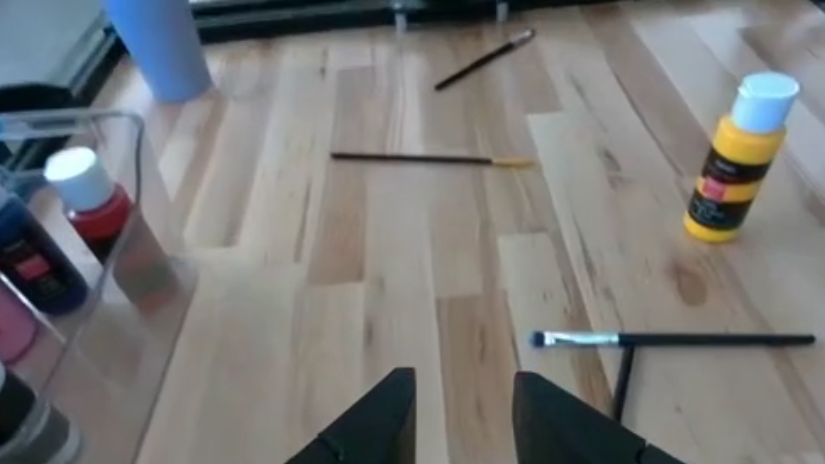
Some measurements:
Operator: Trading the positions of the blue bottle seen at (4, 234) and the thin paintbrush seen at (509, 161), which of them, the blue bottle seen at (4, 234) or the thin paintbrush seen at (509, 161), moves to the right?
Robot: The blue bottle
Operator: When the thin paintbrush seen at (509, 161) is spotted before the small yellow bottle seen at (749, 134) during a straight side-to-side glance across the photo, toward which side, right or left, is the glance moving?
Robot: Right
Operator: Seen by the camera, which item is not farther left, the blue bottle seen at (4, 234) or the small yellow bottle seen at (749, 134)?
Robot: The small yellow bottle
